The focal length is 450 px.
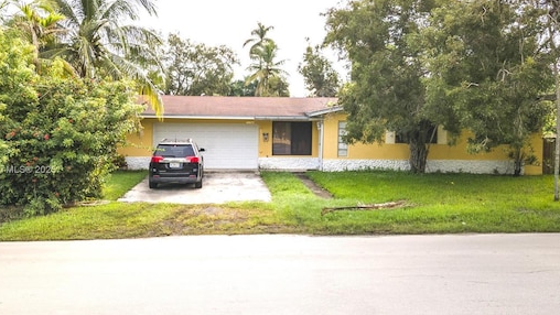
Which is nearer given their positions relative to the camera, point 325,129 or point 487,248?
point 487,248

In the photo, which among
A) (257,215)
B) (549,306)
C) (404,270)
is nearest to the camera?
(549,306)

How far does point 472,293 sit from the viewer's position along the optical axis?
5.24m

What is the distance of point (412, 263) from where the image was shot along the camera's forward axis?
6649 millimetres

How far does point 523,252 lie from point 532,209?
4361 mm

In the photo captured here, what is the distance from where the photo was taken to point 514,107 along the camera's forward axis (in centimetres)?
1103

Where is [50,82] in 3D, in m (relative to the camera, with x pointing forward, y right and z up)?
(10.74, -5.55, 1.82)

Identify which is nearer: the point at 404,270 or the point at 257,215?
the point at 404,270

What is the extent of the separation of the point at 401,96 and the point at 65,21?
12.1m

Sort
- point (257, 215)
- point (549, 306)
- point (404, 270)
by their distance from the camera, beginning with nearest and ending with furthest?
point (549, 306) < point (404, 270) < point (257, 215)

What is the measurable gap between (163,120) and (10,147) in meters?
11.1

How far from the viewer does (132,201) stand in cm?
1229

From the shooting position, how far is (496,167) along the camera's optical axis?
20.9 m

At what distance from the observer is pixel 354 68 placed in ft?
53.5

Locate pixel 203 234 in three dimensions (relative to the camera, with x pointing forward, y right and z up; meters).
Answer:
(9.03, -1.56, -1.56)

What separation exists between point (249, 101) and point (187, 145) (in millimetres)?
9037

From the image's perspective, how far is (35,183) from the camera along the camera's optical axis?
1036 cm

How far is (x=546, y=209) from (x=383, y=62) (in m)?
6.52

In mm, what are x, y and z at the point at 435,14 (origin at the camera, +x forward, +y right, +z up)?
(11959, 4065, 3720)

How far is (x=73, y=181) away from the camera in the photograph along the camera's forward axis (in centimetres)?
1078

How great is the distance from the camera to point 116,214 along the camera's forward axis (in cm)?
1018

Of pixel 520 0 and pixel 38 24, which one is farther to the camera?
pixel 38 24

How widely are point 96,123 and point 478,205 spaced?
963 centimetres
